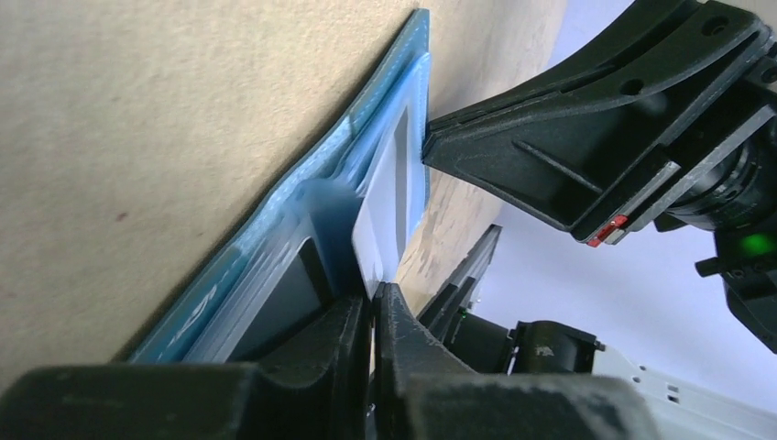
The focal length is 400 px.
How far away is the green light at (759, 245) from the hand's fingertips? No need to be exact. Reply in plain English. Straight-line range from the fingertips to the green light at (759, 245): 22 centimeters.
